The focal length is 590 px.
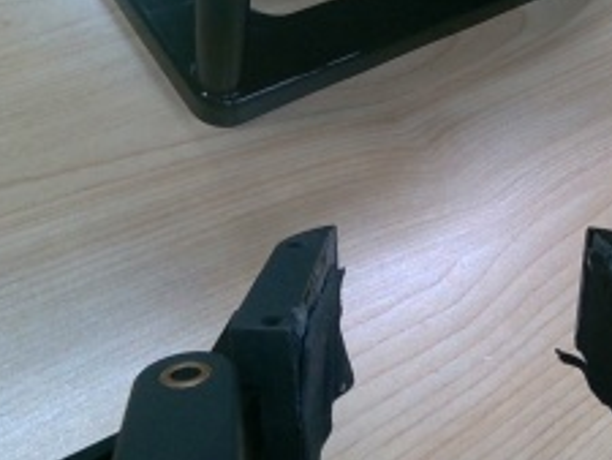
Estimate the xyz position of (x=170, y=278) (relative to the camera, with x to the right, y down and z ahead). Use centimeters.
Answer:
(-4.3, 1.6, 19.8)

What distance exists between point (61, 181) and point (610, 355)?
0.18 meters

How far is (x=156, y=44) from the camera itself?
0.23m

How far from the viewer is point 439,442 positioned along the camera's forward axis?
18.5cm

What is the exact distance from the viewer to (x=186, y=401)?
2.74 inches

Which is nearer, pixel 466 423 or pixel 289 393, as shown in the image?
pixel 289 393

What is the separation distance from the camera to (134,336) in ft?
0.62

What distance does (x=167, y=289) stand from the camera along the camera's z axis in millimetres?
196

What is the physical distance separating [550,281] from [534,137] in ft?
0.22

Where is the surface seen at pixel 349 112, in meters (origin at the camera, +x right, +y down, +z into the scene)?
(0.018, -0.046, 0.237)

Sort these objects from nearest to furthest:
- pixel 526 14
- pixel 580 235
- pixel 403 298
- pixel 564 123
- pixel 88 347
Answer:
pixel 88 347 < pixel 403 298 < pixel 580 235 < pixel 564 123 < pixel 526 14

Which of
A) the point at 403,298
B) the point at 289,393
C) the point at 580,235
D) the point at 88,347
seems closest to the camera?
the point at 289,393

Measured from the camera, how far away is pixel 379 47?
0.24m

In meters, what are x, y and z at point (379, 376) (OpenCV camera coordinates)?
(0.024, 0.049, 0.192)

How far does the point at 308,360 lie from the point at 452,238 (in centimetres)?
14.9

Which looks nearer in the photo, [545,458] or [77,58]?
[545,458]

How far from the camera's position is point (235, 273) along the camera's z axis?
202 millimetres

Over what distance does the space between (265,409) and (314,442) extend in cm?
1.1

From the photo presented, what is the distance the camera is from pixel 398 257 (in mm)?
212

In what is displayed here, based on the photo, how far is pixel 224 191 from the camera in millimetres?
214

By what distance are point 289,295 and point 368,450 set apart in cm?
11.6

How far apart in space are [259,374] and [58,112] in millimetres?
171

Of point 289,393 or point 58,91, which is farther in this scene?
point 58,91
